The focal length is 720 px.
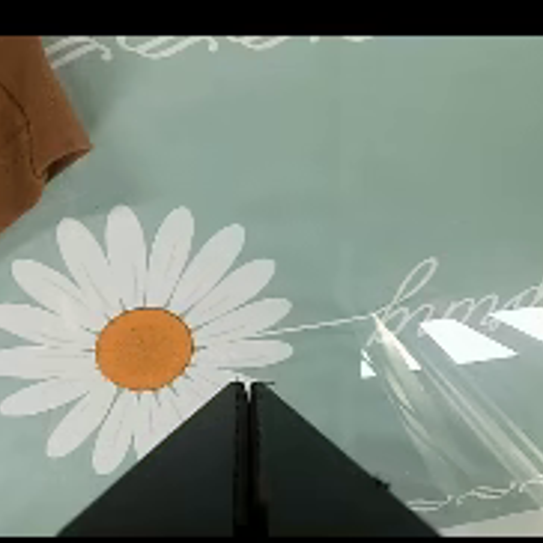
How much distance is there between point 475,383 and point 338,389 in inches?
2.62

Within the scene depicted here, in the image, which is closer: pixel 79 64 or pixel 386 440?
pixel 79 64

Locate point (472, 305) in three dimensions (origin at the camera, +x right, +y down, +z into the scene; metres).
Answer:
(0.087, 0.015, 0.310)

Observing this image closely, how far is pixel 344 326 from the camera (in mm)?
298

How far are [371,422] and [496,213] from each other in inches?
4.19

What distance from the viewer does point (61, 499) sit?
0.976ft

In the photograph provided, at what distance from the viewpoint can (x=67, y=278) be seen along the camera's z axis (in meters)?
0.261

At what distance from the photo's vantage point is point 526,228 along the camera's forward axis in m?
0.301

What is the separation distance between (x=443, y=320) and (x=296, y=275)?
7.1 centimetres

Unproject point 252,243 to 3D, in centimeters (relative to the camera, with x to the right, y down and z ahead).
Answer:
(-0.7, -1.1, 27.3)

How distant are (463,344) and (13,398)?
19.0 cm

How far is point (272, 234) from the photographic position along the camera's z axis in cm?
27.4

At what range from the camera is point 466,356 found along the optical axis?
32.0cm

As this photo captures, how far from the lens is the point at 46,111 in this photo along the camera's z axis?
23.1 centimetres

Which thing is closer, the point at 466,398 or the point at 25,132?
the point at 25,132

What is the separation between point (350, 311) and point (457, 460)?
0.106 meters

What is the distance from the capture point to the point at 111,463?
0.974 feet

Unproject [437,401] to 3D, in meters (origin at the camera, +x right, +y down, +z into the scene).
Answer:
(0.075, 0.059, 0.326)

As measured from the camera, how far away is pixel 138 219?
10.18 inches

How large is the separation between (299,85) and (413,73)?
4.3 centimetres
